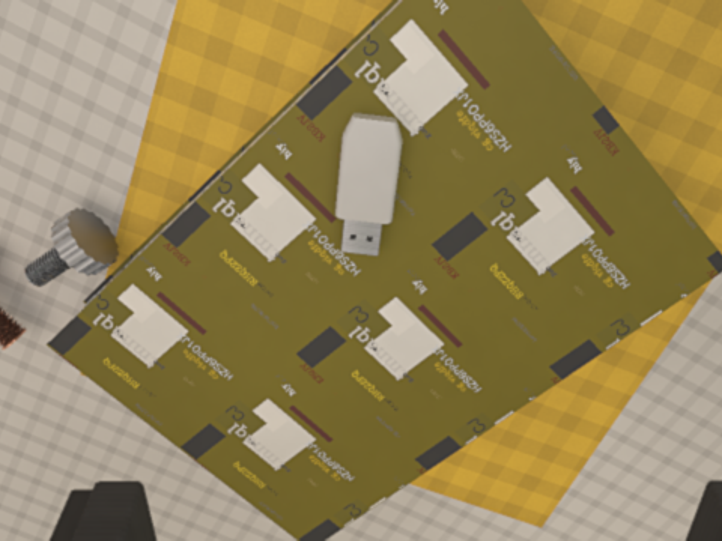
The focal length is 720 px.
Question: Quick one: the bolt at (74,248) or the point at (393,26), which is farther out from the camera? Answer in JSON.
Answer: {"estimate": "bolt at (74,248)"}

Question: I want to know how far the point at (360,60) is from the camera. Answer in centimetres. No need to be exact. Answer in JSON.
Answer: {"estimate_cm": 21}

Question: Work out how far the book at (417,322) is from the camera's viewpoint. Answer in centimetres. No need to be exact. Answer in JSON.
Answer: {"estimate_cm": 25}

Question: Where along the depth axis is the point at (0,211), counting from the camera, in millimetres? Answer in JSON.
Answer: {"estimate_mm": 276}

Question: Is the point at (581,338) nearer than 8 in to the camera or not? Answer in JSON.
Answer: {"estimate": false}

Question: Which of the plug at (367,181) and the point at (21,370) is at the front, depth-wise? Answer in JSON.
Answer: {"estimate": "plug at (367,181)"}

